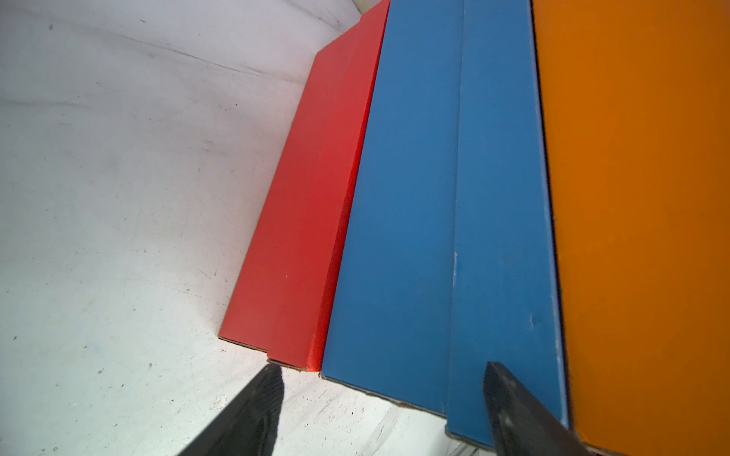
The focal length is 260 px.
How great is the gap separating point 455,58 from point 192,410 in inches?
12.19

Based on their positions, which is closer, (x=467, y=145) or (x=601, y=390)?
(x=601, y=390)

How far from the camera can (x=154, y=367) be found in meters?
0.180

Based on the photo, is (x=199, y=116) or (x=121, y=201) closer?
(x=121, y=201)

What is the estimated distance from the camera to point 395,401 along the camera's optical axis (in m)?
0.116

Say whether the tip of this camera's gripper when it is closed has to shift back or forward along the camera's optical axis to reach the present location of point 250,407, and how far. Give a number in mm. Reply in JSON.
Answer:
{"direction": "back", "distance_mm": 23}

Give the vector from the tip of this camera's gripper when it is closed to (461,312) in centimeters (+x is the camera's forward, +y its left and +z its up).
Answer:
(1.6, -3.8, 1.6)

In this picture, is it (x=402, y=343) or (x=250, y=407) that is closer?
(x=250, y=407)

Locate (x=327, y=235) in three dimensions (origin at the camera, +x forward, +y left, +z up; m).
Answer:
(0.179, 0.032, -0.004)

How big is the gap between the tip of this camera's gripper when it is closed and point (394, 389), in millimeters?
30

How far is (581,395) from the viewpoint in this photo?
85mm

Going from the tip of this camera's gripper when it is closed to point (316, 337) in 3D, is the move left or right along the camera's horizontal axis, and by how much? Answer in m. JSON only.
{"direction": "left", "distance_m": 0.034}

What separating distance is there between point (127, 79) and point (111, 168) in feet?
0.203

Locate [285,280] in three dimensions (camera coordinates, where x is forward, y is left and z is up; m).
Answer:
(0.189, 0.065, -0.036)

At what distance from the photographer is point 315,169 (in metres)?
0.225

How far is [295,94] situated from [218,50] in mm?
86

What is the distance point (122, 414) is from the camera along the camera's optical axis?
16.6 cm

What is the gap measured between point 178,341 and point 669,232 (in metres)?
0.281

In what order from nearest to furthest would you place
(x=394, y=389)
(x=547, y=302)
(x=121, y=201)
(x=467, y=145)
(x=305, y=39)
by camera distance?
(x=547, y=302) → (x=394, y=389) → (x=467, y=145) → (x=121, y=201) → (x=305, y=39)

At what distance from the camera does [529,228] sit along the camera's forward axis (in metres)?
0.108

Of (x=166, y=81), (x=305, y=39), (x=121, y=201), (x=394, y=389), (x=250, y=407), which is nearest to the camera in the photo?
(x=250, y=407)

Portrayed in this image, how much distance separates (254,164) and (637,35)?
0.908 ft

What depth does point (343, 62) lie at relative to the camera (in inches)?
10.75

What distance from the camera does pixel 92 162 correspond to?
0.163 m

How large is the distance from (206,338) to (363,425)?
0.848ft

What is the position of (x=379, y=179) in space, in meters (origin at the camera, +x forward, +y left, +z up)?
(0.173, -0.004, 0.031)

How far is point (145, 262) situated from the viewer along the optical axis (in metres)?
0.181
